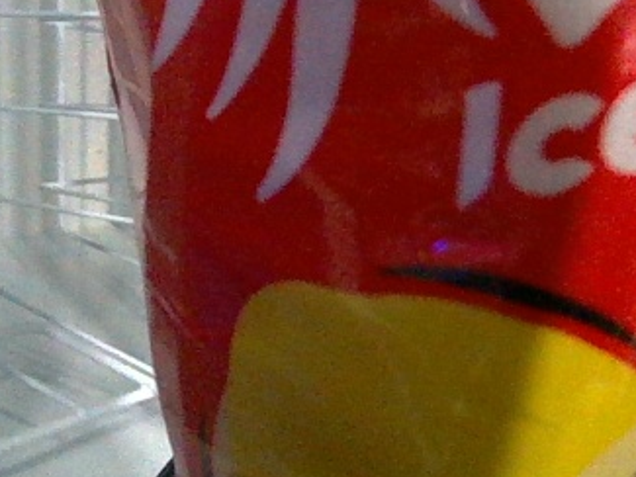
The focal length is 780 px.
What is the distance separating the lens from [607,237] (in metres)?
0.06

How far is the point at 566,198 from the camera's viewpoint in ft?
0.20

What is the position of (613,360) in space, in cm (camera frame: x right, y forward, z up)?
(2.4, 6.3, -1.0)

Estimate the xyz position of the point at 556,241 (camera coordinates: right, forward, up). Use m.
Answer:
(0.018, 0.060, 0.000)

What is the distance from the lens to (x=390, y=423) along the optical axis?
2.42 inches

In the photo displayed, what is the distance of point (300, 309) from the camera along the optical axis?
63 millimetres

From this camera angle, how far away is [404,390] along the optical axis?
61mm

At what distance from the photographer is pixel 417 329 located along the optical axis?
61mm

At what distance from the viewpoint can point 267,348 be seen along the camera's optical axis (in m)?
0.07

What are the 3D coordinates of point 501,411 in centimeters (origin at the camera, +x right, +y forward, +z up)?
(1.4, 6.1, -1.4)

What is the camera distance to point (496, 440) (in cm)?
6.1

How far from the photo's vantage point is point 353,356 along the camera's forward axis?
6.2 centimetres
